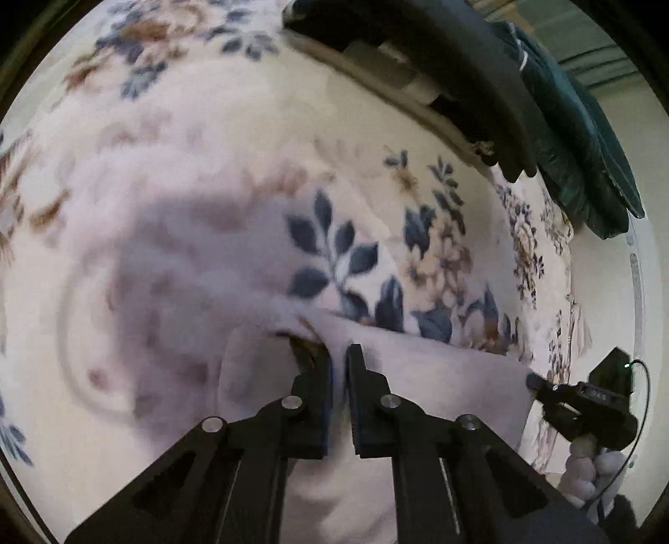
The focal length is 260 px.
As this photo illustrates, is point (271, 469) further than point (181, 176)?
No

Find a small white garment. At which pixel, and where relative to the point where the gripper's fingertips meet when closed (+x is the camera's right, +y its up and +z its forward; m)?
(426, 376), offset (0.060, -0.028, 0.026)

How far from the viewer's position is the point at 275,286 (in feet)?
0.44

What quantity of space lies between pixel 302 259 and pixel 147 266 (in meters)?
0.09

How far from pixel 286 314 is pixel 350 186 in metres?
0.10

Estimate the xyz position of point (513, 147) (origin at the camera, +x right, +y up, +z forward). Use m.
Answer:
(0.184, 0.142, 0.193)

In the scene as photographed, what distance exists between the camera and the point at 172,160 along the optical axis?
108 mm

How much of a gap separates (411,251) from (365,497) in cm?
18.7

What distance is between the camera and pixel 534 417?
13.74 inches

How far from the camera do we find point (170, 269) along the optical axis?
10.6 centimetres

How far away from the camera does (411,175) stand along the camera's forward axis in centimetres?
20.5

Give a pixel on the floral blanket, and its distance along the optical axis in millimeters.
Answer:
(217, 138), 123 millimeters

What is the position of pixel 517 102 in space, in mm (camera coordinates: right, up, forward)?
(179, 180, 159)

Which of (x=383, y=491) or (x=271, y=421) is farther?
(x=383, y=491)

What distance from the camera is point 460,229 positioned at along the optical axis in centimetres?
23.5

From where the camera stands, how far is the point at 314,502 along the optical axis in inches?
4.75

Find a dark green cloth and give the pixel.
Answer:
[584,138]

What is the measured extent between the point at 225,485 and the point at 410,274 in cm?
17.5

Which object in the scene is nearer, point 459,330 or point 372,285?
point 372,285

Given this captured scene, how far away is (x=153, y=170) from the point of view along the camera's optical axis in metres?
0.10
